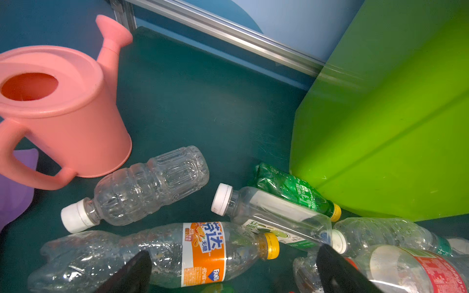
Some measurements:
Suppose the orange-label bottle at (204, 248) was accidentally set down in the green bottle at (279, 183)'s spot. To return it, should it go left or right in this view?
left

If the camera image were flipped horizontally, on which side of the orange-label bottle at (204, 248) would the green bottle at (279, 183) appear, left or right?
left

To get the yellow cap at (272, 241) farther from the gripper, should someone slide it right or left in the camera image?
right

